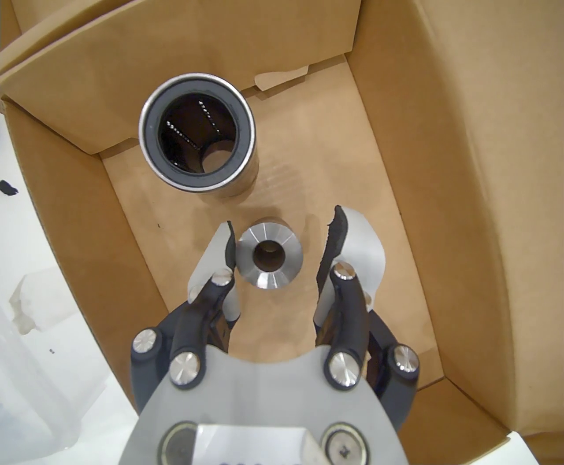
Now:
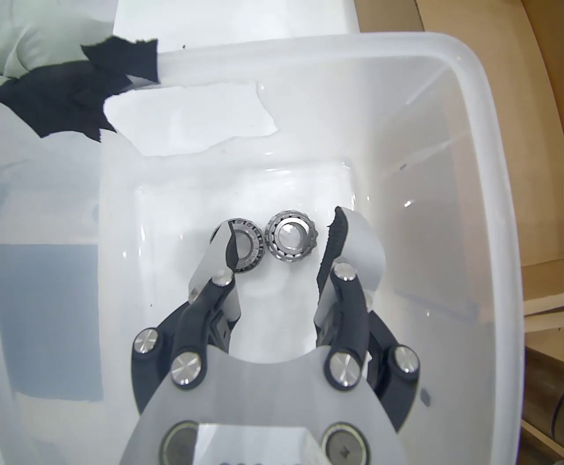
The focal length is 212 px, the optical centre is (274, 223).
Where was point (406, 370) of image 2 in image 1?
on the gripper
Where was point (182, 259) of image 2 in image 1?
out of view
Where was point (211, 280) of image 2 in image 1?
on the gripper
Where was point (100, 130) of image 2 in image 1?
out of view
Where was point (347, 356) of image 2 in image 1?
on the gripper
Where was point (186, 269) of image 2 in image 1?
out of view
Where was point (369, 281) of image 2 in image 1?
moved
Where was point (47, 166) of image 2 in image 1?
out of view
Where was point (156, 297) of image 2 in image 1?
out of view
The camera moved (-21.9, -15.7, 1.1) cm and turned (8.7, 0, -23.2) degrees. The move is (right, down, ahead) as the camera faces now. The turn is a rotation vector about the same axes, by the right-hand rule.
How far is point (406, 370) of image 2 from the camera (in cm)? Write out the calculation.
In image 1: it moves with the camera, so can't triangulate
Depth by eye ≈ 6.2 cm
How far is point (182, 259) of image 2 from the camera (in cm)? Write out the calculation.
In image 1: out of view, so can't triangulate
Depth by eye ≈ 16.0 cm
